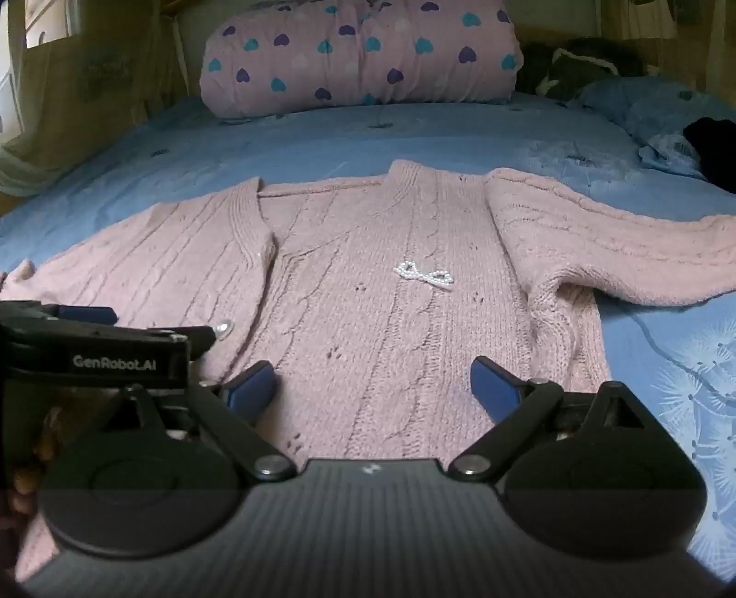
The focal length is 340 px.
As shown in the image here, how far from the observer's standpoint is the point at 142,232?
274 millimetres

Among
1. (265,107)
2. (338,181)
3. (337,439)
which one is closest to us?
(337,439)

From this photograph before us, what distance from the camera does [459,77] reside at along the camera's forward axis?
2.221 feet

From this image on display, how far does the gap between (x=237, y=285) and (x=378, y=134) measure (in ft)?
1.44

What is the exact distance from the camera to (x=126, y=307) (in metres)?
0.19

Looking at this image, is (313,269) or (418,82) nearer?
(313,269)

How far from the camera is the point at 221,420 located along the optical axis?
0.217 ft

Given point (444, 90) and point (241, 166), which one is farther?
point (444, 90)

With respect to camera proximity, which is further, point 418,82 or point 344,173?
point 418,82

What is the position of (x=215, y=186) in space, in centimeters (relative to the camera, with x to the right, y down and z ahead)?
(-20.9, -13.1, 40.3)

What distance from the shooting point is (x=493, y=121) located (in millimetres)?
561

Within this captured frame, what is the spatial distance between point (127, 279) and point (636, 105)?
2.902ft

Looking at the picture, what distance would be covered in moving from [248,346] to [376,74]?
76.0cm

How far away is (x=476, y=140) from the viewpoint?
1.422ft

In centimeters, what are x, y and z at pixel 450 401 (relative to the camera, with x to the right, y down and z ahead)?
(3.0, 4.6, 12.8)

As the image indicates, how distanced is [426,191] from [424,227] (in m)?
0.06

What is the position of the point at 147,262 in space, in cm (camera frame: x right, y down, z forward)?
(-18.0, -1.9, 22.8)

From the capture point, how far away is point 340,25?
2.157 feet

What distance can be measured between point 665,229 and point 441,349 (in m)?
0.24

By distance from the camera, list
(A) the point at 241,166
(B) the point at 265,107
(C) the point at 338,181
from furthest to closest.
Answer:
(B) the point at 265,107 > (A) the point at 241,166 > (C) the point at 338,181

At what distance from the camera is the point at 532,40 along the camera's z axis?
909 millimetres

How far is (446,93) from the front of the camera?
719 millimetres

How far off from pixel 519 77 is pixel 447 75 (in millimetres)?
452
